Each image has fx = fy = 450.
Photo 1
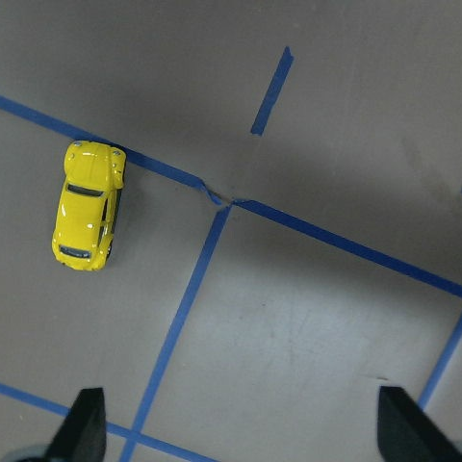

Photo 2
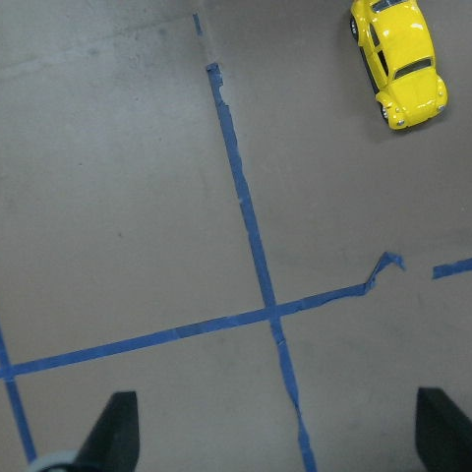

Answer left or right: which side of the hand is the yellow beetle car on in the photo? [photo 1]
left
